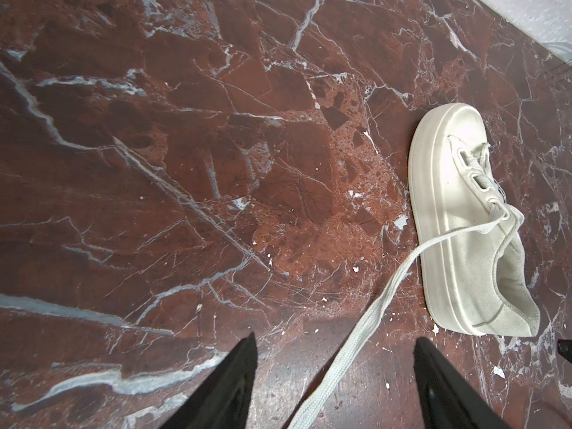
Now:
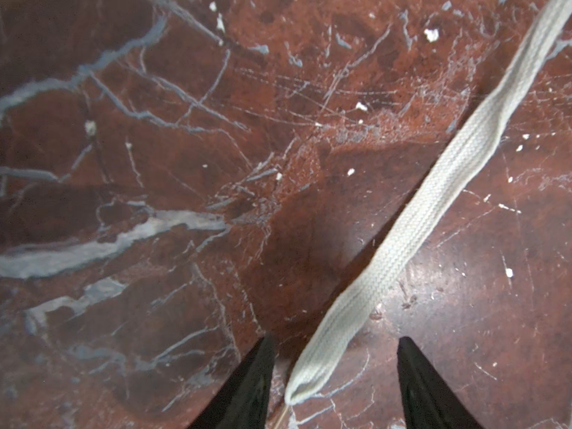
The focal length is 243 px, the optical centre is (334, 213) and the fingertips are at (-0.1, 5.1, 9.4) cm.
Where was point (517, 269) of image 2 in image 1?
[391, 384]
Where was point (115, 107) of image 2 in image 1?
[214, 298]
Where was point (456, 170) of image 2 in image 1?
[363, 331]
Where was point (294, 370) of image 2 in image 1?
out of view
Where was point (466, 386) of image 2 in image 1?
out of view
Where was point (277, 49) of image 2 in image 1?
[292, 274]
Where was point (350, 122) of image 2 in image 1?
[319, 306]
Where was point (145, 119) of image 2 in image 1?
[226, 304]
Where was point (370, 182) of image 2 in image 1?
[325, 336]
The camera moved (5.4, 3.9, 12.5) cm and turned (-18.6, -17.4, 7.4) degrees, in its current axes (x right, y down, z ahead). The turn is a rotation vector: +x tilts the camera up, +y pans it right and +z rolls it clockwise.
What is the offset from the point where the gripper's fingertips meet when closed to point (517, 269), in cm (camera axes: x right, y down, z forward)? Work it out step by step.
In image 1: (391, 384)
Lens distortion: small
Without the rotation = (391, 384) rotated by (18.6, 17.4, -7.4) degrees = (478, 286)
Disparity in x = 478 − 517 = -39 px
Pixels from centre = 478 − 334 = 144 px
Depth = (focal length × move right − pixels from centre × move ahead) ÷ disparity = (243 × 5.4 − 144 × 12.5) ÷ (-39) = (1312.2 − 1800) ÷ (-39) = -487.8 ÷ (-39) = 12.5 cm
Right of the camera = (x − centre x) × depth ÷ focal length = (517 − 334) × 12.5 ÷ 243 = 9.4 cm
Down from the camera = (y − centre y) × depth ÷ focal length = (269 − 213) × 12.5 ÷ 243 = 2.9 cm
From the fingertips = (right, down, depth) − fingertips = (9.4, 2.9, 12.5) − (-0.1, 5.1, 9.4) = (9.5, -2.2, 3.1) cm
Would the fingertips close on that exact spot? no
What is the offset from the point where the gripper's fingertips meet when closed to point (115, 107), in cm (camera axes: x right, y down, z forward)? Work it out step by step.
In image 1: (214, 298)
Lens distortion: small
Without the rotation = (214, 298) rotated by (18.6, 17.4, -7.4) degrees = (306, 220)
Disparity in x = 306 − 115 = 191 px
Pixels from centre = 306 − 334 = -28 px
Depth = (focal length × move right − pixels from centre × move ahead) ÷ disparity = (243 × 5.4 − (-28) × 12.5) ÷ 191 = (1312.2 − (-350)) ÷ 191 = 1662.2 ÷ 191 = 8.7 cm
Right of the camera ≈ -7.9 cm
Down from the camera ≈ -3.5 cm
From the fingertips = (right, down, depth) − fingertips = (-7.9, -3.5, 8.7) − (-0.1, 5.1, 9.4) = (-7.8, -8.6, -0.7) cm
Would the fingertips close on that exact spot? no
